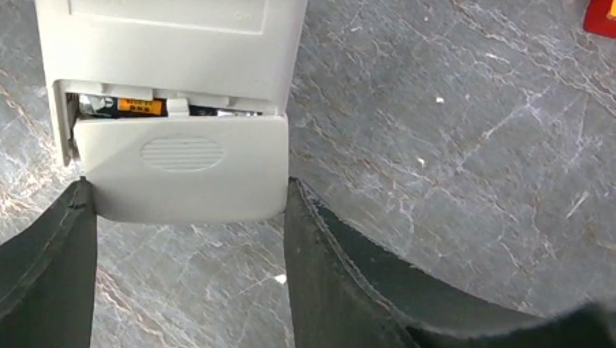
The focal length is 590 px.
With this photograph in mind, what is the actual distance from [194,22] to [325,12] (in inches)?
5.73

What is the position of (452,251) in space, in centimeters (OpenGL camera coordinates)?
(5.5, -3.0, -25.0)

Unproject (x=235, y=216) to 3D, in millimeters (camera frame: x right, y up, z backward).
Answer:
(-18, -10, -146)

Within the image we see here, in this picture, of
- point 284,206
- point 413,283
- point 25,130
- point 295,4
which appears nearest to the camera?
point 413,283

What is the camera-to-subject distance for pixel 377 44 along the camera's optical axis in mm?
250

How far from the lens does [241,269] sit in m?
0.244

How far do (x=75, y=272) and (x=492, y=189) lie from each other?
189mm

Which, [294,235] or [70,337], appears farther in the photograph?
[294,235]

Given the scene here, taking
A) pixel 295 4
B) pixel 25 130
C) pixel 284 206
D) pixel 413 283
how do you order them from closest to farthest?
pixel 413 283, pixel 295 4, pixel 284 206, pixel 25 130

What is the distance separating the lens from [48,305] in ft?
0.273

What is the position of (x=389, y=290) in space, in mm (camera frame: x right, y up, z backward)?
(11, -15, -84)

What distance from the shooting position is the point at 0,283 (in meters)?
0.078

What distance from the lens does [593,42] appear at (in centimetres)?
25.6

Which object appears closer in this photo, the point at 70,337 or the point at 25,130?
the point at 70,337

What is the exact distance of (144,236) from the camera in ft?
0.793

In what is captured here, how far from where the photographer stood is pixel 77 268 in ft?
0.337

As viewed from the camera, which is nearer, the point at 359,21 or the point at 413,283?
the point at 413,283

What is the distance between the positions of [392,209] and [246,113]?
0.128 meters

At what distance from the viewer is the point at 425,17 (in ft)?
0.826

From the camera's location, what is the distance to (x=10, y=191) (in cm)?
23.8

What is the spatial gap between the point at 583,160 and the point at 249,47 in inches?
7.18

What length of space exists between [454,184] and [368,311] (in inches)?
7.19

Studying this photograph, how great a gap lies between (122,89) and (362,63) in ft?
0.470
